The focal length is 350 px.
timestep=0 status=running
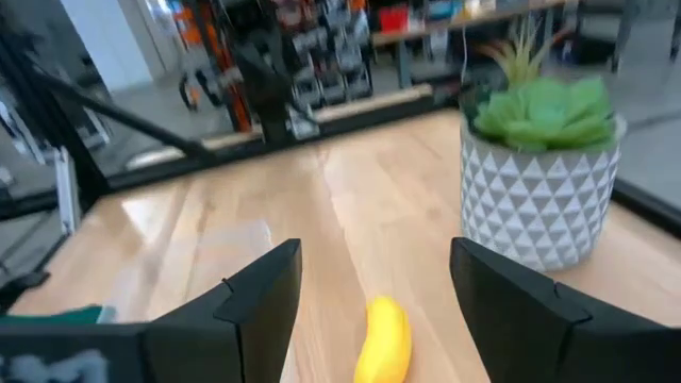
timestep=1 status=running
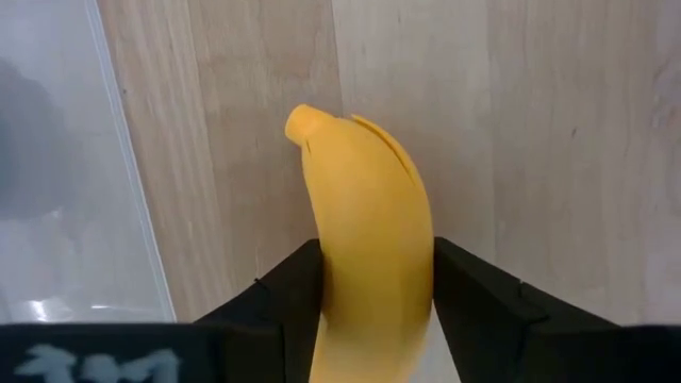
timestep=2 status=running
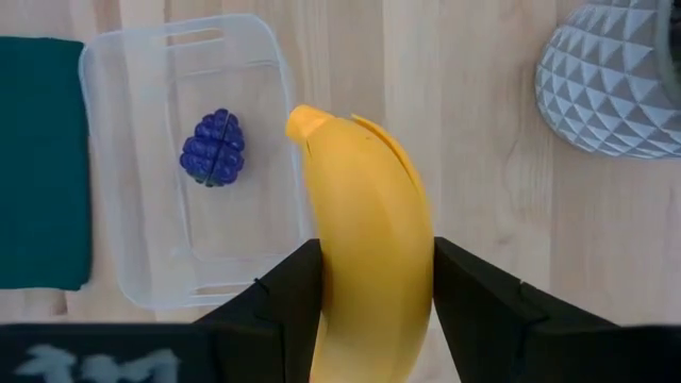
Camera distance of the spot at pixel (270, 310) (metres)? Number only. 0.06
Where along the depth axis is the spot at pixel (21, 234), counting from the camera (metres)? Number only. 0.33
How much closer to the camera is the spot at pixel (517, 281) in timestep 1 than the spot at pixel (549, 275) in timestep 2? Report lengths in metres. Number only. 0.23
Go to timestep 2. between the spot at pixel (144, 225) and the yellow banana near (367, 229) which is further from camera spot at pixel (144, 225)
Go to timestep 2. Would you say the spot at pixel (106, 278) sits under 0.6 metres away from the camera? Yes
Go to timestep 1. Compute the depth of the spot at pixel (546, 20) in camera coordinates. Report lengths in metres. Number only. 0.10
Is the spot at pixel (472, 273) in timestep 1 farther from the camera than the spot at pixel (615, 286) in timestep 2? No
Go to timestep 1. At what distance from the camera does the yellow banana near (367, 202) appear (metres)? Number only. 0.09
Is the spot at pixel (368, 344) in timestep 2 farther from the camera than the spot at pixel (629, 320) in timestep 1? No
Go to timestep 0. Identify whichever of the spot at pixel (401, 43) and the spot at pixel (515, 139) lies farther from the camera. spot at pixel (401, 43)
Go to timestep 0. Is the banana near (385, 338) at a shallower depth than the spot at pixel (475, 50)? Yes
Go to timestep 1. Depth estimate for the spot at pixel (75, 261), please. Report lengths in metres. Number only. 0.13
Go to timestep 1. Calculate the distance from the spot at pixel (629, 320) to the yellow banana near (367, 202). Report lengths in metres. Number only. 0.10
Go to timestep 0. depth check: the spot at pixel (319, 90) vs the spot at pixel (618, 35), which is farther spot at pixel (618, 35)
